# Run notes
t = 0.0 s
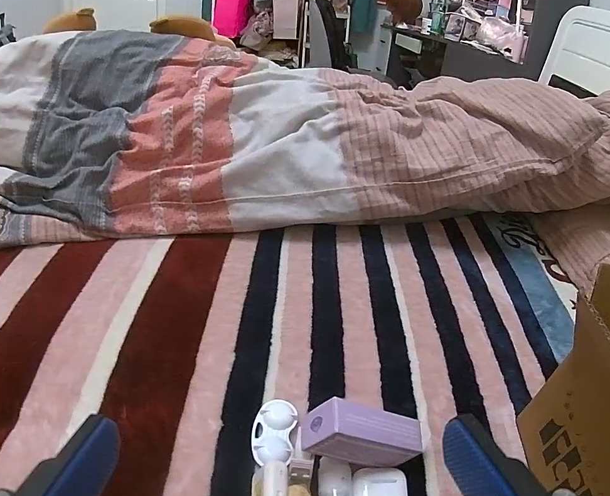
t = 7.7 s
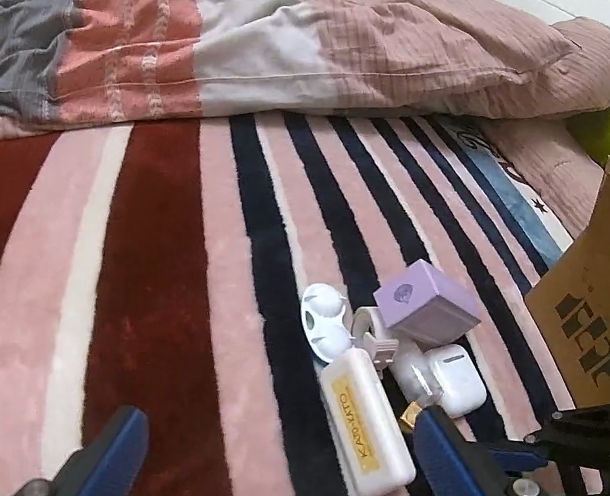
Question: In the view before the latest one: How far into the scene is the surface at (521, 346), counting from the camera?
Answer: Roughly 38.6 centimeters from the viewpoint.

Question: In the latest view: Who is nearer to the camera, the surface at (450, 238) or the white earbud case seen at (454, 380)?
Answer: The white earbud case seen at (454, 380) sits closer.

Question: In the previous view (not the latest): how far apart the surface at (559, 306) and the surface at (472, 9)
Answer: Approximately 147.3 centimeters.

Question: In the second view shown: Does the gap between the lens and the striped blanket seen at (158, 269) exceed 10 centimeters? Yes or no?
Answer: yes

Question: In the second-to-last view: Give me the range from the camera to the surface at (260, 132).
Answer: Its depth is about 49.2 centimeters.

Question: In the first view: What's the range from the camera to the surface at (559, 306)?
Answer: It's roughly 45.3 centimeters from the lens.

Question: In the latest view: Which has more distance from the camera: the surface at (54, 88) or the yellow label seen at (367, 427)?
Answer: The surface at (54, 88), it's more distant.

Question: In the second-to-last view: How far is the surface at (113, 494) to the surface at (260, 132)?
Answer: It's about 44.0 centimeters.

